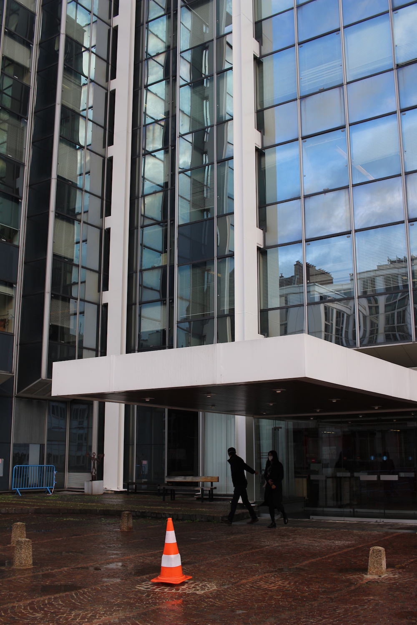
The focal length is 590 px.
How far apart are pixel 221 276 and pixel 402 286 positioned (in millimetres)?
7042

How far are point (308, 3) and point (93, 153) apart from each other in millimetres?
12348

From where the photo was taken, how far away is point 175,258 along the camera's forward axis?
77.5 feet

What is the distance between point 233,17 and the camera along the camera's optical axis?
23.3 meters

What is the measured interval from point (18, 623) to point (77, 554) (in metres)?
4.30

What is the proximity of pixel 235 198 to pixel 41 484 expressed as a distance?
14.9 m

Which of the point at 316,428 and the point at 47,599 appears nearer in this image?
the point at 47,599

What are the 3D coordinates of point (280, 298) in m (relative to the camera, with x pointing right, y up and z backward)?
(2.53, 0.47, -20.50)

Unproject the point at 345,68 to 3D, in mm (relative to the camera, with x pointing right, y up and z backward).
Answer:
(4745, 8468, -20375)

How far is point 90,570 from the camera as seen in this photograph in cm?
890

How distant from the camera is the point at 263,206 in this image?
21750mm

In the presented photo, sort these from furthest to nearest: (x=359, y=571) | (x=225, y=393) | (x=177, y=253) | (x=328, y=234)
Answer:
(x=177, y=253) > (x=328, y=234) > (x=225, y=393) > (x=359, y=571)

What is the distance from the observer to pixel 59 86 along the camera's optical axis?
2738 centimetres

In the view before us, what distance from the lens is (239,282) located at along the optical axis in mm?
21062

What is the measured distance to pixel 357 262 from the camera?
1875 centimetres

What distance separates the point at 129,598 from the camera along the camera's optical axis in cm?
722

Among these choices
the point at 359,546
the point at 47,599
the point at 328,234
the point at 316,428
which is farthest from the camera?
the point at 328,234

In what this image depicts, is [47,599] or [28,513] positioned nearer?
[47,599]

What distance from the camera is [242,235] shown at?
21172mm

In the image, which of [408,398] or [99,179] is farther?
[99,179]

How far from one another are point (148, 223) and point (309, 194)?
29.6 feet

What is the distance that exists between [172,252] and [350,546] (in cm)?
1658

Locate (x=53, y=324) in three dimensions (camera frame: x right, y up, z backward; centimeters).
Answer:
(-670, -53, -2536)
